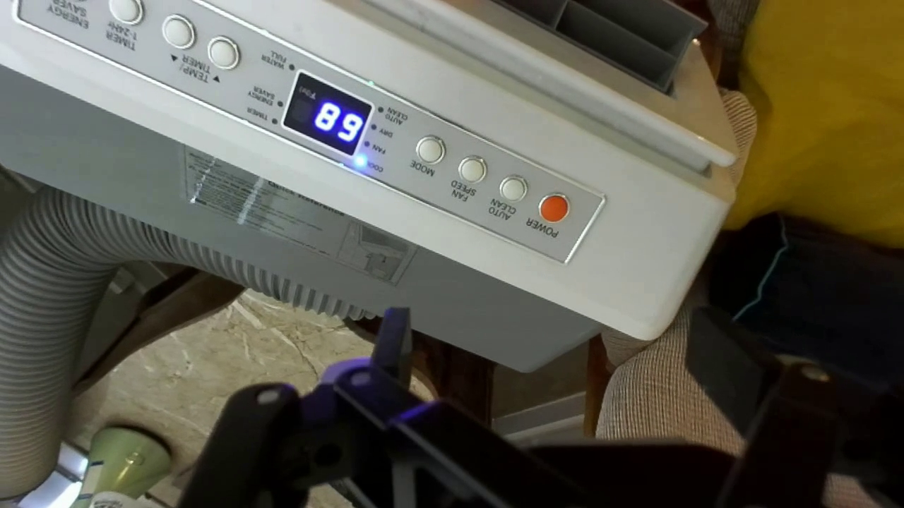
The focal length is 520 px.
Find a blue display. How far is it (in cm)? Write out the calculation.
Location: (328, 115)
Opposite edges: (291, 98), (363, 131)
Span in the image = √((363 − 291)² + (131 − 98)²) = 79 px
Physical span ≈ 4.0 cm
Depth = focal length × physical span / span in the image = 520 × 4.0 / 79 = 26.3 cm
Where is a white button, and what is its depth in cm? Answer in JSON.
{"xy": [221, 48], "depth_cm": 26.1}
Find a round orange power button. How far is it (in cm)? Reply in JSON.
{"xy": [554, 205], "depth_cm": 29.7}
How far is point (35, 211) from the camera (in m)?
0.638
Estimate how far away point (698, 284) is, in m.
0.694
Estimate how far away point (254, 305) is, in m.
0.730
